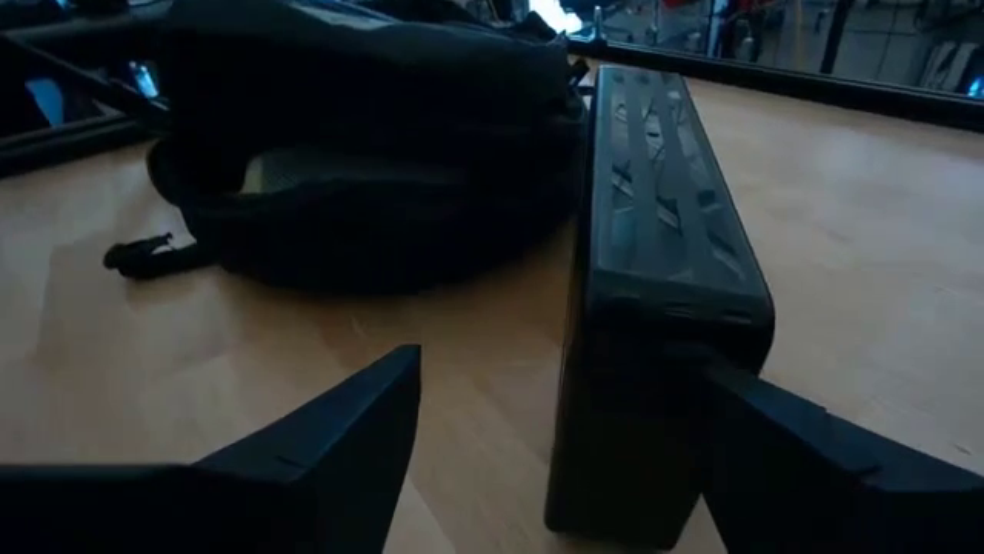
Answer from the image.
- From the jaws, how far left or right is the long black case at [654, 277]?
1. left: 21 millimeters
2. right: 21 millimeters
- 2
